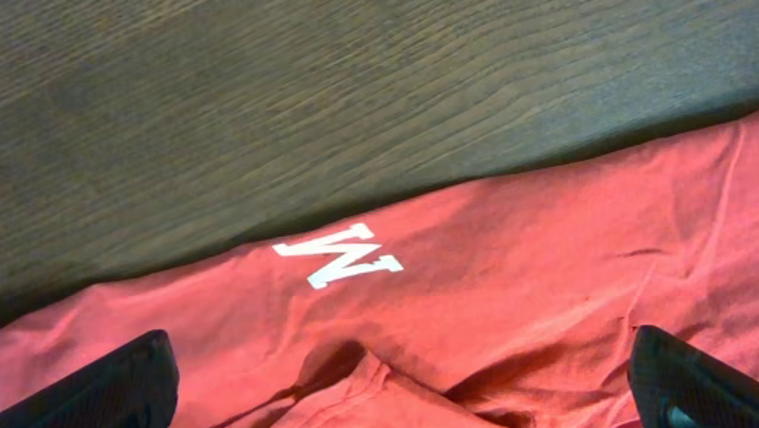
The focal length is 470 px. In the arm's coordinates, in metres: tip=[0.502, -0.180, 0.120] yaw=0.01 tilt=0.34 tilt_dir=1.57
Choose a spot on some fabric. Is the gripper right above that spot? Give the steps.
Fabric: pixel (423, 325)
Going straight down, the gripper lands at: (402, 233)
Gap right in the picture ≈ 0.010 m
Gap up in the picture ≈ -0.041 m
Picture right, in the arm's axes = (cos(yaw), sin(yaw)) = (cos(0.01), sin(0.01)) = (1.000, 0.010)
Picture up, in the arm's axes = (-sin(yaw), cos(yaw)) = (-0.010, 1.000)
Move = gap right × picture right + gap up × picture up = 0.010 × (1.000, 0.010) + (-0.041) × (-0.010, 1.000) = (0.010, -0.041) m
Target = tip + move = (0.502, -0.180) + (0.010, -0.041) = (0.512, -0.221) m
Length of the move = √(0.010² + (-0.041)²) = 0.042 m
Lined up (within 0.02 m)? 0.042 ≥ 0.02, so no
